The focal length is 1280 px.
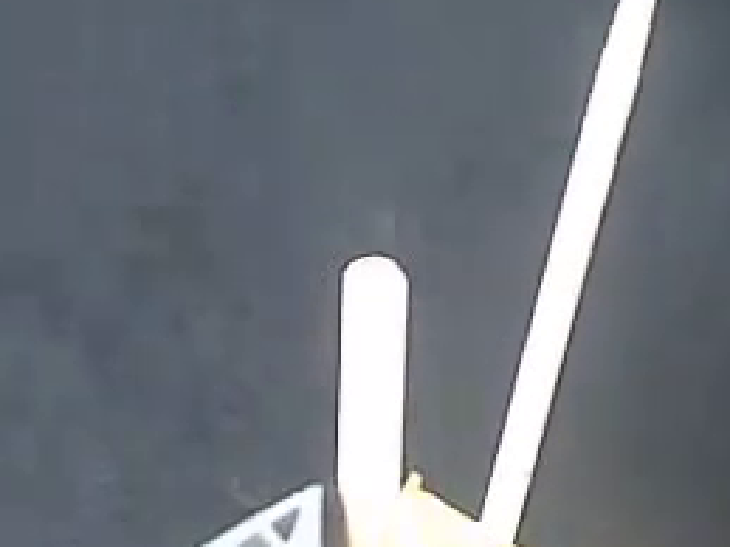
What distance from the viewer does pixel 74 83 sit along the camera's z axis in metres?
0.254

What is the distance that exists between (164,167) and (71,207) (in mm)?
19

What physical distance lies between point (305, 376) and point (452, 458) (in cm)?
3.2

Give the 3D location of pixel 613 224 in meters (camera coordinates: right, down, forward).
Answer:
(0.048, -0.010, 0.247)

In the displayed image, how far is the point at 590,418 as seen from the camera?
24.2 cm

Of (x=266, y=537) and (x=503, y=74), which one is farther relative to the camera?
(x=503, y=74)

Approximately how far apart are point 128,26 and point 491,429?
0.347 feet

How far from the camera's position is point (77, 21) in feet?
0.837

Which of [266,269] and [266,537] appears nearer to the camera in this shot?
[266,537]

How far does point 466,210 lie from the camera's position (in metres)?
0.248

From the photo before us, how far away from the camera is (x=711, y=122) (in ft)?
0.815

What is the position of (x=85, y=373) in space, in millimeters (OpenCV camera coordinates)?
(-53, 19, 247)

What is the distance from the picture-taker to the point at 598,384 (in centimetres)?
24.3

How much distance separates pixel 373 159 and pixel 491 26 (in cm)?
3.5

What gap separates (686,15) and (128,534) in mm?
147

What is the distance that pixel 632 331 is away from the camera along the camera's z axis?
244 millimetres

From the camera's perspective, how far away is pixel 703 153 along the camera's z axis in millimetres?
248

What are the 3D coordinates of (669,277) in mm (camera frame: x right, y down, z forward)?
(59, 1, 245)

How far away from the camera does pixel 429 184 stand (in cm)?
24.9
